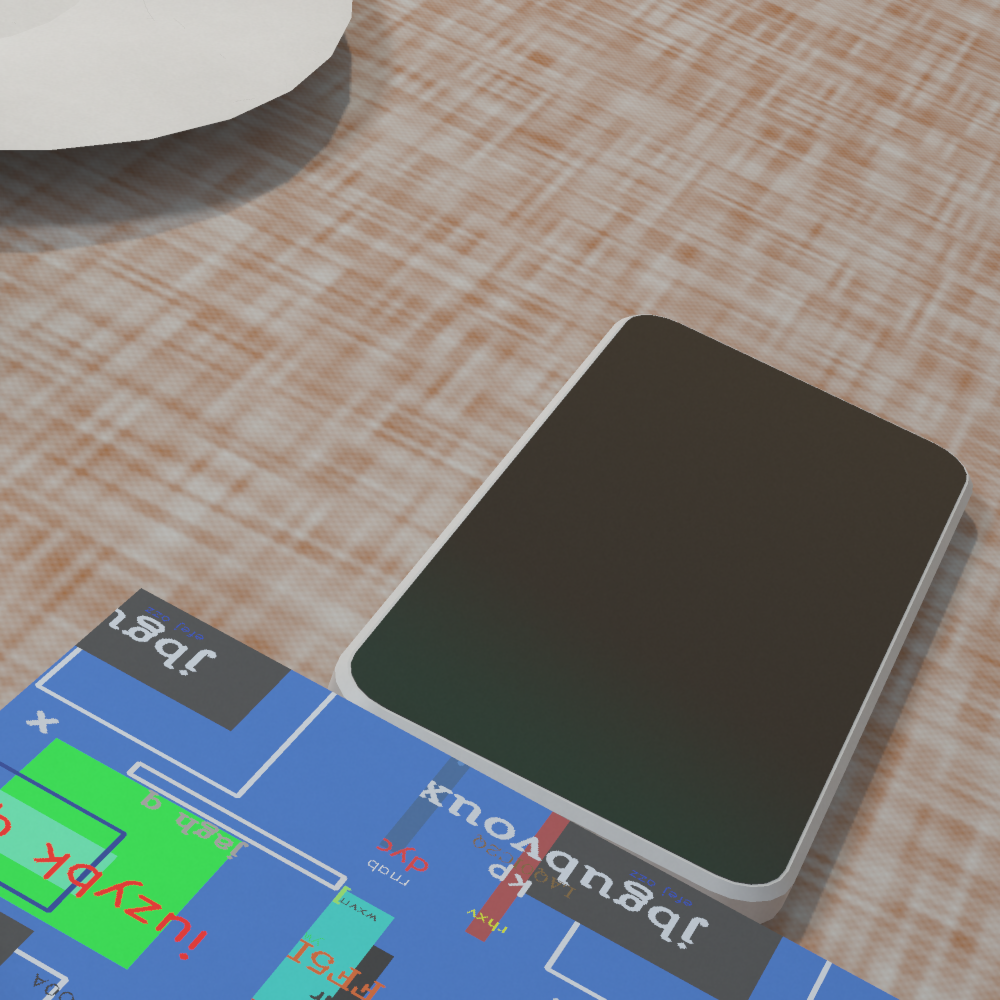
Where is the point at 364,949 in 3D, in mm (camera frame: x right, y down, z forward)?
(-16, 53, 312)

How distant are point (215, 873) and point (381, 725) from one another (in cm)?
4.0

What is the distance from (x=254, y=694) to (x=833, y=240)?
28.2cm

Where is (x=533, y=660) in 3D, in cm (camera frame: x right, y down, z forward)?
(0.5, 2.5, 41.2)

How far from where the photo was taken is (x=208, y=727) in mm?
336

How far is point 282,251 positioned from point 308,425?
59 mm

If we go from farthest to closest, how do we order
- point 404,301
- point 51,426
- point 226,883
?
1. point 404,301
2. point 51,426
3. point 226,883

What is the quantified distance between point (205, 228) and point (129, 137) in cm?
2.3

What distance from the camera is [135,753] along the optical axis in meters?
0.327

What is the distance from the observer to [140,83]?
0.521 meters

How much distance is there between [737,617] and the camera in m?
0.439

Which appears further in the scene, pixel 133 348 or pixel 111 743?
pixel 133 348

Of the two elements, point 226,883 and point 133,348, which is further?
point 133,348

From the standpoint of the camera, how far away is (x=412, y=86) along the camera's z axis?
0.589 meters

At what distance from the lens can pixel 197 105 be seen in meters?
0.517

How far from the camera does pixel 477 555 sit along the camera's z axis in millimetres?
430

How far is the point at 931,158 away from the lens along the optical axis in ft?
2.125

